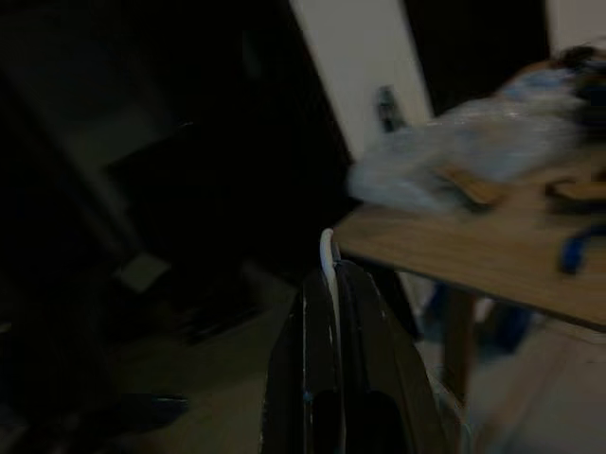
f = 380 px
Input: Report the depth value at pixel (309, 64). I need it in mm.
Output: Roughly 927 mm.
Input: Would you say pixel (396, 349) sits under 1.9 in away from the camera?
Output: No.
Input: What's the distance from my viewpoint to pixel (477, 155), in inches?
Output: Roughly 21.5 in.
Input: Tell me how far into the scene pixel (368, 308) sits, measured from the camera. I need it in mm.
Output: Roughly 82 mm.
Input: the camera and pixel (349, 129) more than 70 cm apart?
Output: Yes.
